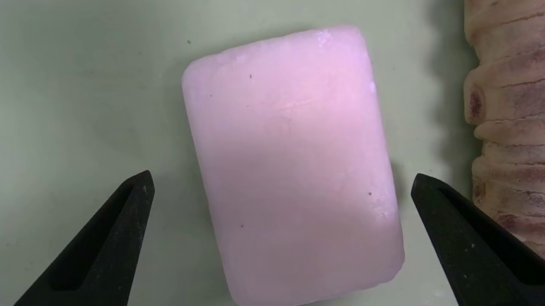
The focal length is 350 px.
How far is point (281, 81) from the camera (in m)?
0.105
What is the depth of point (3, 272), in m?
0.138
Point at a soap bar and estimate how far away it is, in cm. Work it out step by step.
Position in the image: (281, 103)
Endpoints: (268, 40), (324, 298)
Apparent span = √((324 − 268)² + (298 − 40)²) = 264 px
Actual span ≈ 8.3 cm
Depth = focal length × actual span ÷ apparent span = 350 × 8.3 ÷ 264 = 11.0 cm
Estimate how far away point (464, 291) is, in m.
0.094
